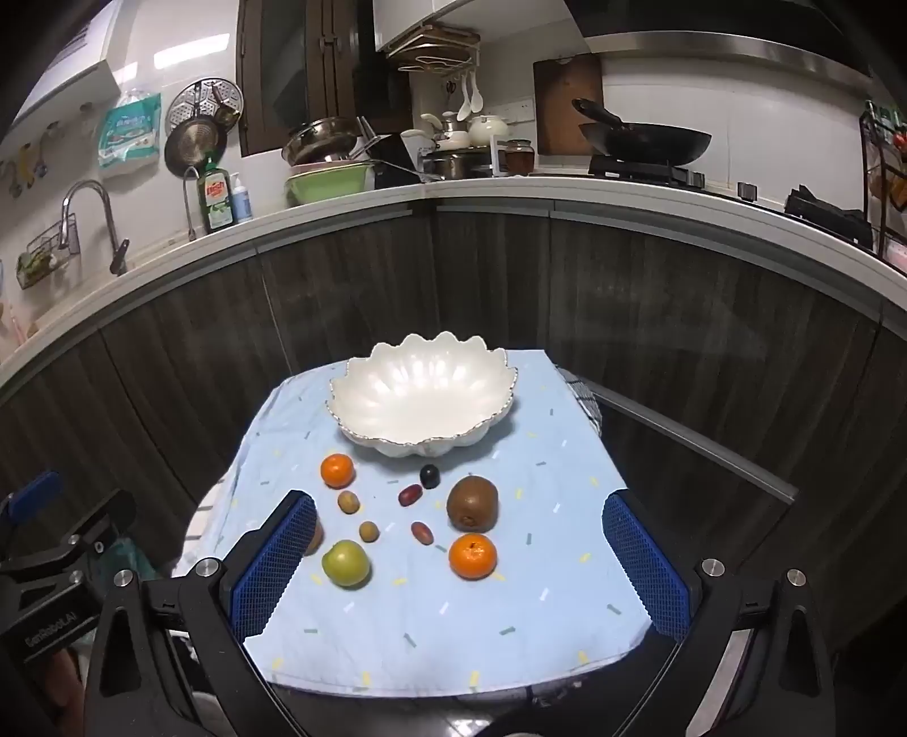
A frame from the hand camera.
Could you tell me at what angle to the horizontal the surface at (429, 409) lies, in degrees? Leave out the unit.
1
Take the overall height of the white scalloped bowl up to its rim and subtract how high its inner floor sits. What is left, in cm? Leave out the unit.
6.1
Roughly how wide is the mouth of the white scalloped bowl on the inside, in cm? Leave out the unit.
26.7
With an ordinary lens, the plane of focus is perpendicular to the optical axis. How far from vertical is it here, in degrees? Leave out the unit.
30
